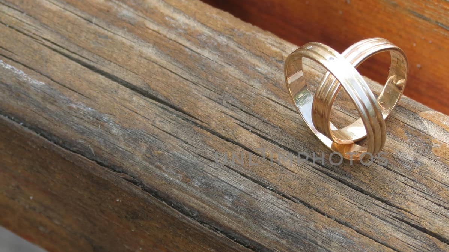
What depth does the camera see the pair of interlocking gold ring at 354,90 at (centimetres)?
Somewhere near 12.4 centimetres.
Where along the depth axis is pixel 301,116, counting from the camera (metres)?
It's 0.130 metres away.
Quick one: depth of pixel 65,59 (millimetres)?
About 134 millimetres.
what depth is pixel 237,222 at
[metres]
Estimated at 0.122 metres.
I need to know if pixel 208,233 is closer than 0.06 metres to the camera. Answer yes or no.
no
